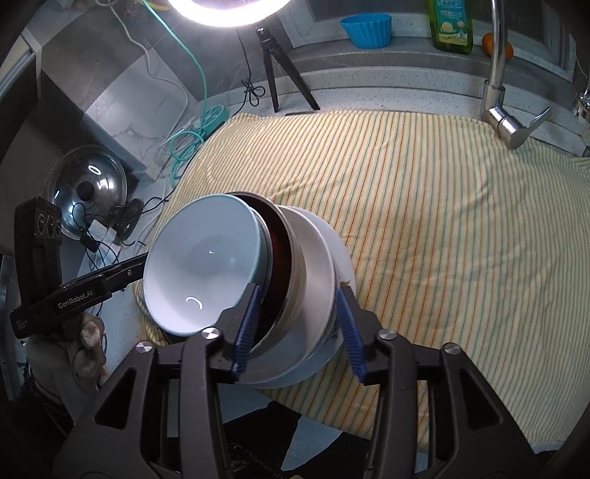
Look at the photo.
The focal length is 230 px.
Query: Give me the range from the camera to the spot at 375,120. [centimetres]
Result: 29.9 cm
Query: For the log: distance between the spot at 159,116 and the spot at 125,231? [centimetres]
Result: 34.8 cm
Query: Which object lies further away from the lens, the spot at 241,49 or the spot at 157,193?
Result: the spot at 157,193
